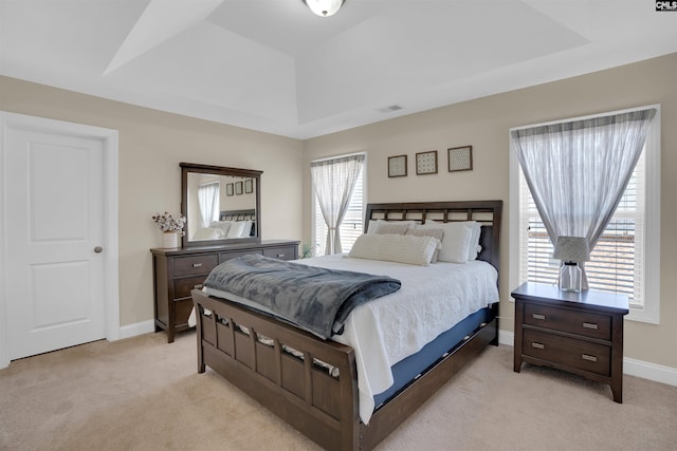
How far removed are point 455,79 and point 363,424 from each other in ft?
9.47

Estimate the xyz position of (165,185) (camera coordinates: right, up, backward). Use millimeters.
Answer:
(-2019, 469, -3887)

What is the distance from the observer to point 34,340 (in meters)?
3.16

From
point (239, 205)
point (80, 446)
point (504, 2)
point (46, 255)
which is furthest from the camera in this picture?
point (239, 205)

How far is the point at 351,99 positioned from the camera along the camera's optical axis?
3.76m

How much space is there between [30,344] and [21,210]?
1.27 meters

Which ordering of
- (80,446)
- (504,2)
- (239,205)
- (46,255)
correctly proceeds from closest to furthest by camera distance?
(80,446) → (504,2) → (46,255) → (239,205)

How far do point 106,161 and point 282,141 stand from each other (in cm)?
239

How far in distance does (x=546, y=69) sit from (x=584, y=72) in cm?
36

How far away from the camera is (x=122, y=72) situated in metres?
3.02

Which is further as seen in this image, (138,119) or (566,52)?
(138,119)

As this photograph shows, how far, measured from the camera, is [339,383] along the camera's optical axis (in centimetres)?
169

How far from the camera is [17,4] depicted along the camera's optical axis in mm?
2229

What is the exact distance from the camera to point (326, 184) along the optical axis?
5.05 metres

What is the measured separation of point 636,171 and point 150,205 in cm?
470

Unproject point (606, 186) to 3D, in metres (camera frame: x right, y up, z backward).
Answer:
(2.24, 0.33, -2.78)

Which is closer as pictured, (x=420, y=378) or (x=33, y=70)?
(x=420, y=378)

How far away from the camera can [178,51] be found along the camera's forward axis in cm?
308

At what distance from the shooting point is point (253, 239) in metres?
4.69

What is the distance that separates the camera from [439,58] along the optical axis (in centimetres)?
297

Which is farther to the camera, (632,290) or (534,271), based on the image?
(534,271)

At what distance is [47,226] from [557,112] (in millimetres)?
4941

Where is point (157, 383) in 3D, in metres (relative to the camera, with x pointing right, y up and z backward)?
(-1.43, -1.25, -2.62)
